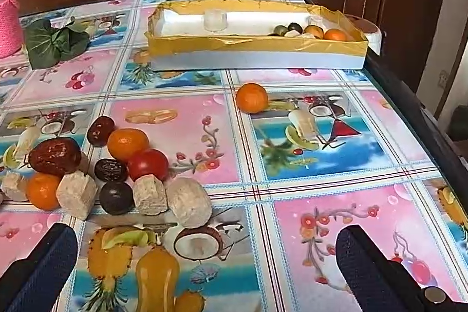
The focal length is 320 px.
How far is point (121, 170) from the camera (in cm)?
24.8
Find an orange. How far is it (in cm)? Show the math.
Position in the image: (126, 143)
Edge pixels: (109, 152), (142, 131)
Apparent span = √((142 − 109)² + (152 − 131)²) = 39 px
Real span ≈ 3.4 cm
Depth = focal length × real span / apparent span = 320 × 3.4 / 39 = 27.9 cm
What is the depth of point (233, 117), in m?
0.32
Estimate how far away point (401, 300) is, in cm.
6.0
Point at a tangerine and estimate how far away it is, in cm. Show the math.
Position in the image: (251, 96)
Edge pixels: (235, 98), (268, 98)
Apparent span = 268 − 235 = 33 px
Real span ≈ 3.3 cm
Depth = focal length × real span / apparent span = 320 × 3.3 / 33 = 32.0 cm
